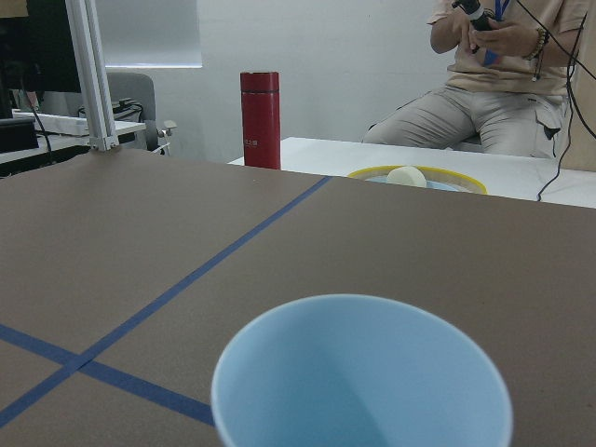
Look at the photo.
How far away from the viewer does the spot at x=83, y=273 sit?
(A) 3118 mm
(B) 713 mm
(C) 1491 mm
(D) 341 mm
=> (D)
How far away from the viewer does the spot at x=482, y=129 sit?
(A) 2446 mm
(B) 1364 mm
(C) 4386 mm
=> (B)
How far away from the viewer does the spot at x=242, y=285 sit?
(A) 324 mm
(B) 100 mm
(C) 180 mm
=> (A)
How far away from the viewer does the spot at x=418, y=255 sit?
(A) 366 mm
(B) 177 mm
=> (A)
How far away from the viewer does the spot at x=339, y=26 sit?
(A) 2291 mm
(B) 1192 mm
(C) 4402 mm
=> (A)
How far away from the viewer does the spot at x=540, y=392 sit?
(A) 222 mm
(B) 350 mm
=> (A)
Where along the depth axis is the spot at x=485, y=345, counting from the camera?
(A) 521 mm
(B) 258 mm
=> (B)
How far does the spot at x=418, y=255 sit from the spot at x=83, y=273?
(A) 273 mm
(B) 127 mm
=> (A)
